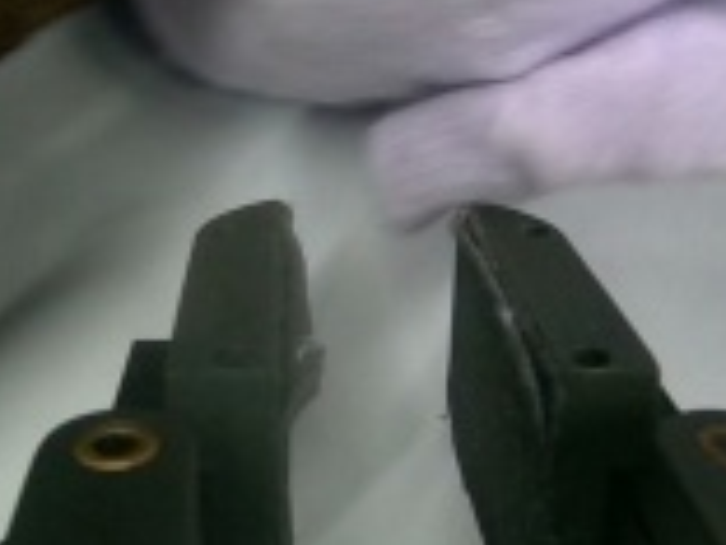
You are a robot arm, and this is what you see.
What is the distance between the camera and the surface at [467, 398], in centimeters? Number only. 9.6
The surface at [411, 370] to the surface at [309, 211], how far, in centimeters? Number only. 2.2
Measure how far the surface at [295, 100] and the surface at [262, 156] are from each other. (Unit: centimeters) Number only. 0.8
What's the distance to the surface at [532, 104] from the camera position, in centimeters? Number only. 9.9
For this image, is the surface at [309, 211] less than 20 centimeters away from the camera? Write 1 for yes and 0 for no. 1
